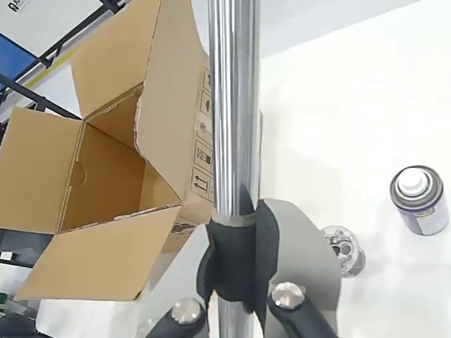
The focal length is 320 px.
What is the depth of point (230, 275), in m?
0.126
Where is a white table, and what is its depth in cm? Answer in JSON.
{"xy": [430, 78], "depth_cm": 40.4}
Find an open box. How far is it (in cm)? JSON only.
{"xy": [110, 172], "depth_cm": 63.4}
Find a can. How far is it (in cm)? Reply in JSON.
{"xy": [419, 200], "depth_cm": 28.4}
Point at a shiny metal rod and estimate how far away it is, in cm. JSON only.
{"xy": [233, 57], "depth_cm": 9.9}
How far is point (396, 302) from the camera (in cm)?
36.2
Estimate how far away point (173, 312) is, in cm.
8.6
